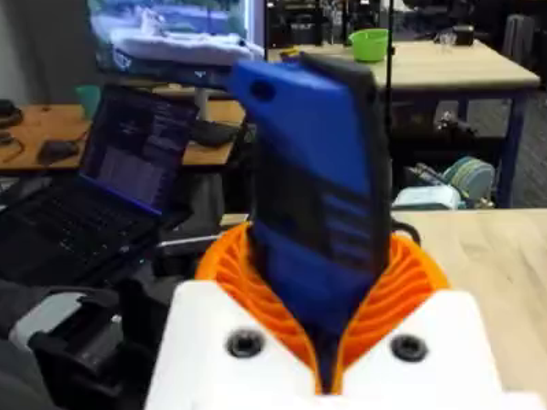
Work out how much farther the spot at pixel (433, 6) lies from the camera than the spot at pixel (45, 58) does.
2.83 metres.
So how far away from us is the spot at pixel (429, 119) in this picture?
2.49 metres.
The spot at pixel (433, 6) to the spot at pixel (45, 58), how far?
4.55 metres.
